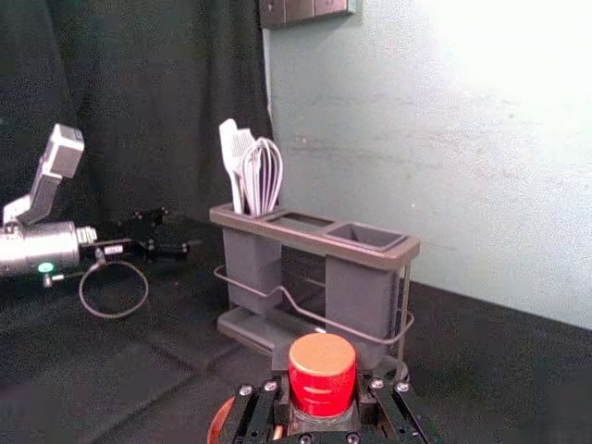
depth of the red cap
Answer in inches.
Answer:
4.2 inches, roughly.
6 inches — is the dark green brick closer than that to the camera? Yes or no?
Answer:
I can't find the dark green brick in this picture.
In terms of distance to the camera, which is greater: point [30, 342] or point [316, 405]?
Answer:
Point [30, 342] is the more distant one.
